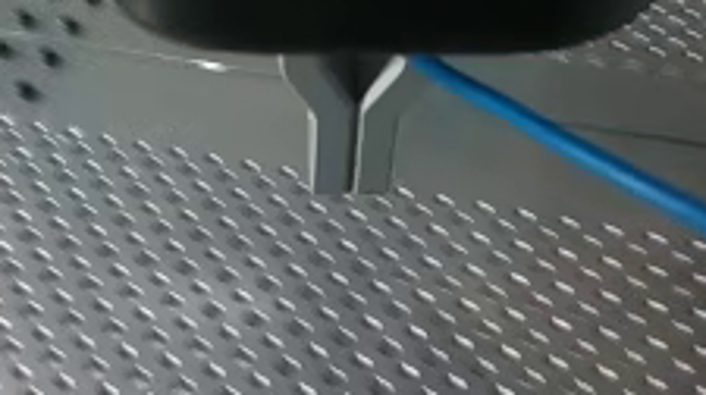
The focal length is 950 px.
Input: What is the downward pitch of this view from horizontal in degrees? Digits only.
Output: 49
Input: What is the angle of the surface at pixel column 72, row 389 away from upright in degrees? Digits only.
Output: 90
